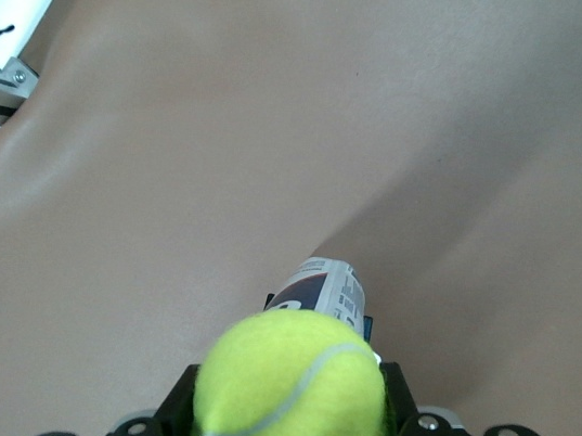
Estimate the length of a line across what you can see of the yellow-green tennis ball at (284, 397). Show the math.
True span ≈ 5.6 cm
Endpoints: (194, 397), (385, 397)
Span in pixels = 385 - 194 = 191 px
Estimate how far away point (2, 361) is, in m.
0.454
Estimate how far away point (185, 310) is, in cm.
42.9
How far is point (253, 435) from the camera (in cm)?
10.9
